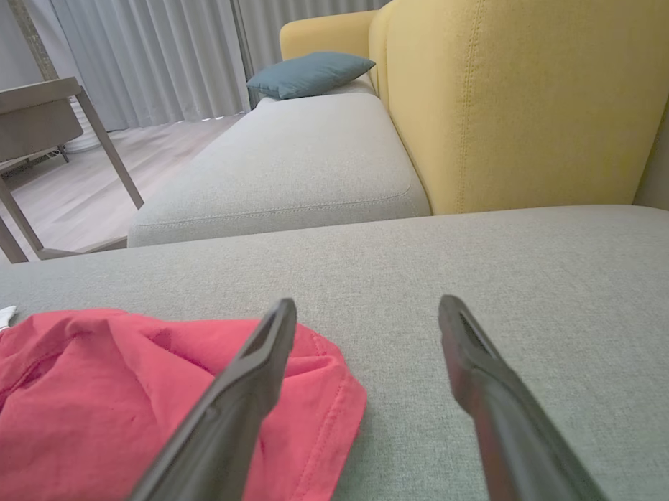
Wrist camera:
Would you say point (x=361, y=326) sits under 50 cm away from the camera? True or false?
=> True.
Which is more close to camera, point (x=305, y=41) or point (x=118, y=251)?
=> Point (x=118, y=251) is nearer.
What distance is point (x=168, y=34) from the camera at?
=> Roughly 340.5 cm.
